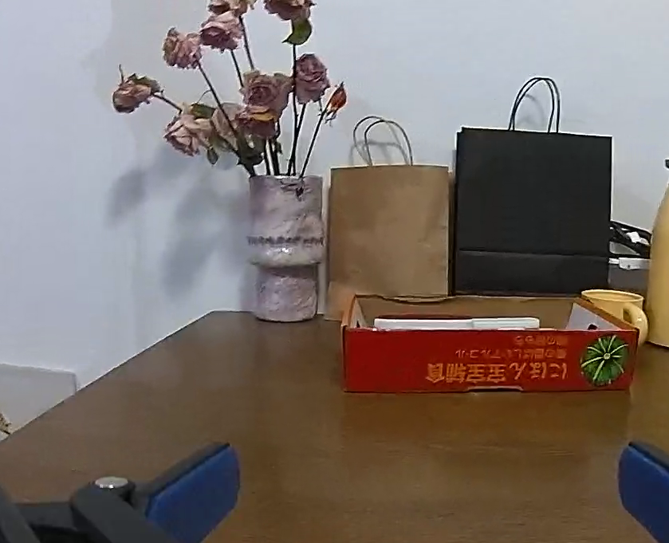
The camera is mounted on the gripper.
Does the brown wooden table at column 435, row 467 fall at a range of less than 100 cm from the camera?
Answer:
Yes.
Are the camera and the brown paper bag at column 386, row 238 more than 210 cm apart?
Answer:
No.
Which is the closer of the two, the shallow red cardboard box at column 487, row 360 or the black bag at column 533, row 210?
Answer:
Between the shallow red cardboard box at column 487, row 360 and the black bag at column 533, row 210, the lens is nearest to the shallow red cardboard box.
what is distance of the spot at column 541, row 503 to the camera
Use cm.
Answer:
Along the camera's viewing axis, the spot at column 541, row 503 is 37.0 cm out.
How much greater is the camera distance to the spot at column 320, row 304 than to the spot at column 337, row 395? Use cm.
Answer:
The distance from the camera to the spot at column 320, row 304 exceeds that to the spot at column 337, row 395 by 42.2 cm.
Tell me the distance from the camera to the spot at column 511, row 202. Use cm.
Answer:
The depth of the spot at column 511, row 202 is 90.4 cm.
